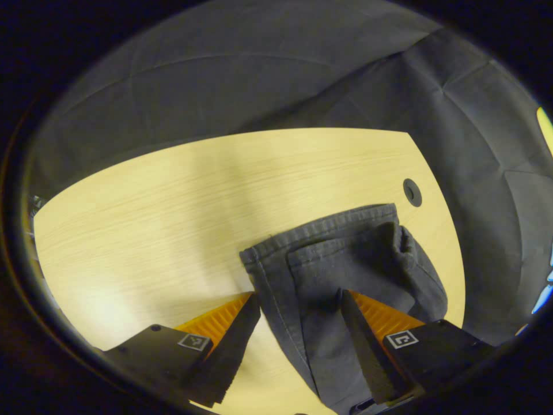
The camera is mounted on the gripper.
The depth of the surface at (324, 124) is 106.6 centimeters.
The depth of the surface at (312, 166) is 24.3 centimeters.
The depth of the surface at (421, 240) is 25.4 centimeters.
The depth of the surface at (450, 218) is 31.7 centimeters.
The depth of the surface at (407, 113) is 52.4 centimeters.
The depth of the surface at (382, 229) is 21.0 centimeters.
The estimated distance from the surface at (450, 218) to the surface at (324, 124) is 100.0 centimeters.
